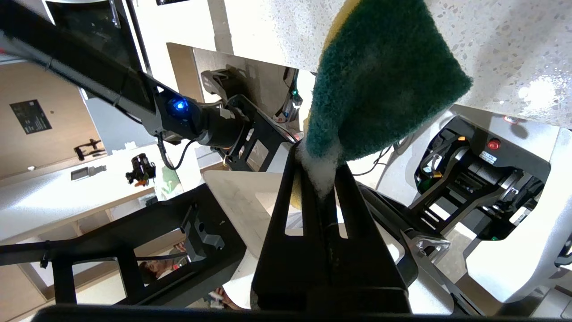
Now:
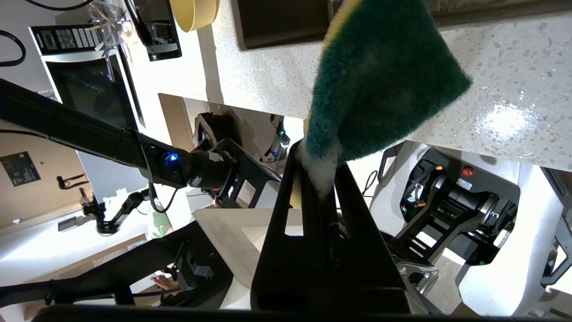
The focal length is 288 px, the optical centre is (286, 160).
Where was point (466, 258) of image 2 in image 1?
[477, 232]
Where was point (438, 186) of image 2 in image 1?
[458, 157]
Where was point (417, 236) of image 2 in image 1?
[430, 207]
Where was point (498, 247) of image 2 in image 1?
[514, 224]
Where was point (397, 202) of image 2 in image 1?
[412, 171]
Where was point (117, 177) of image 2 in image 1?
[126, 131]
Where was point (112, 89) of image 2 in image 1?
[119, 36]
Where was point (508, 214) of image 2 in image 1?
[529, 191]
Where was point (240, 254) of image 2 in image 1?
[253, 223]
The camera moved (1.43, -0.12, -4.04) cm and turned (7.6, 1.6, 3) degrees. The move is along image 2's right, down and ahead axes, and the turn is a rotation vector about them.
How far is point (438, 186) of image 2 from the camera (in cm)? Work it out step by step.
Match in image 1: (458, 157)
Lens distortion: small
Without the rotation = (458, 157) rotated by (-7.6, -1.6, -3) degrees = (449, 186)
Disparity in x = 449 − 438 = 11 px
Pixels from centre = 449 − 286 = 163 px
Depth = (focal length × move right − pixels from centre × move ahead) ÷ disparity = (288 × 1.43 − 163 × (-4.04)) ÷ 11 = (411.84 − (-658.52)) ÷ 11 = 1070.36 ÷ 11 = 97.3 cm
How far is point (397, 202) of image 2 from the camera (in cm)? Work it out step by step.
Match in image 1: (412, 171)
Lens distortion: small
Without the rotation = (412, 171) rotated by (-7.6, -1.6, -3) degrees = (405, 203)
Disparity in x = 405 − 397 = 8 px, too small to triangulate
Depth by eye ≈ 108.5 cm
